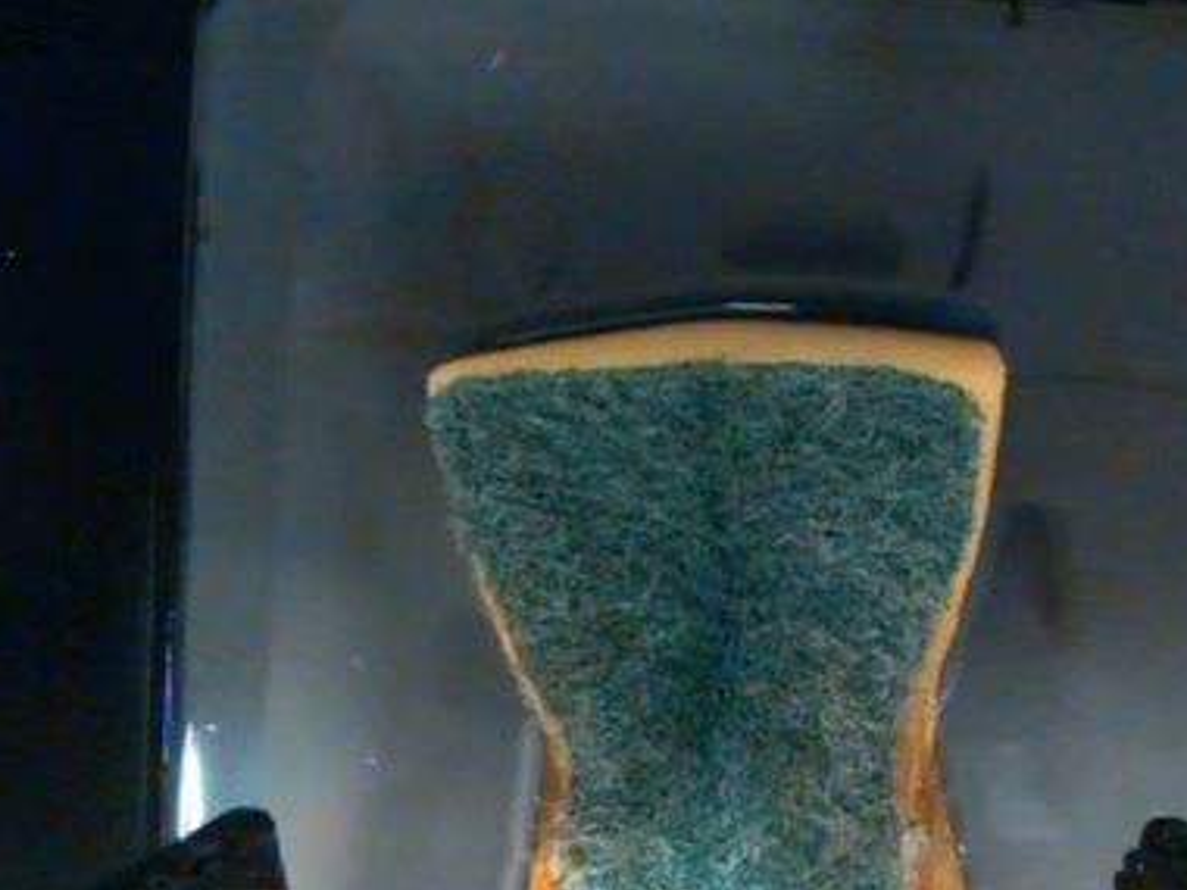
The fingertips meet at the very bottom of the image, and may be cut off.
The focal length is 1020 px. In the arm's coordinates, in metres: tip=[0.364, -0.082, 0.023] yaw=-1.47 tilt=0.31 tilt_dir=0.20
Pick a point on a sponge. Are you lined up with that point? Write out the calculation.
Sponge: at (713, 573)
Spot straight below the gripper: (697, 836)
Offset right in the picture ≈ 0.002 m
Offset up in the picture ≈ 0.026 m
Picture right, in the arm's axes = (cos(yaw), sin(yaw)) = (cos(-1.47), sin(-1.47)) = (0.101, -0.995)
Picture up, in the arm's axes = (-sin(yaw), cos(yaw)) = (0.995, 0.101)
Move = offset right × picture right + offset up × picture up = 0.002 × (0.101, -0.995) + 0.026 × (0.995, 0.101) = (0.026, 0.001) m
Target = tip + move = (0.364, -0.082) + (0.026, 0.001) = (0.390, -0.081) m
Distance to move = √(0.026² + 0.001²) = 0.026 m
Lined up (within 0.02 m)? 0.026 ≥ 0.02, so no
